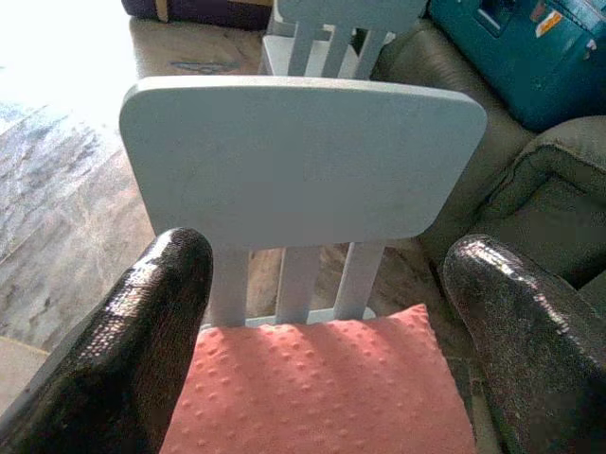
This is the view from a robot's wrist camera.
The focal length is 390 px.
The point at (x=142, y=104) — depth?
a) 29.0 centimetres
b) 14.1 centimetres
a) 29.0 centimetres
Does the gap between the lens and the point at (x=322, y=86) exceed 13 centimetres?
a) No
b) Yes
b) Yes
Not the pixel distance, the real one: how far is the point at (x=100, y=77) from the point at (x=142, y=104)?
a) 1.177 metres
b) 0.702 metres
a) 1.177 metres
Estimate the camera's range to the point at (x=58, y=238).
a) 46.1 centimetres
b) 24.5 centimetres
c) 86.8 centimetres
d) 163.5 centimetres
c) 86.8 centimetres
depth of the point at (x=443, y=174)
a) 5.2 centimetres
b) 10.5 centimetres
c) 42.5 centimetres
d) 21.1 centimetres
c) 42.5 centimetres
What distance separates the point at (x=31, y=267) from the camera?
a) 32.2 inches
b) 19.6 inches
a) 32.2 inches
